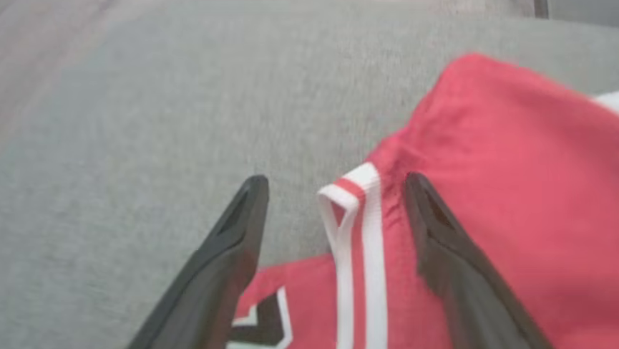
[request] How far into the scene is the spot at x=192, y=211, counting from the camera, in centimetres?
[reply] 14.7 centimetres
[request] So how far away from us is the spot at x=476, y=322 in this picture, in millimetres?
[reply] 62 millimetres
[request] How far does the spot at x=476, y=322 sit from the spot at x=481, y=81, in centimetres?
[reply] 7.7 centimetres
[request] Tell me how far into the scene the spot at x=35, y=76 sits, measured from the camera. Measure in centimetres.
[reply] 76.6 centimetres
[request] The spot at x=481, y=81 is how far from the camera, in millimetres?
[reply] 107 millimetres
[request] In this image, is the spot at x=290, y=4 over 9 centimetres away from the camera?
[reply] yes
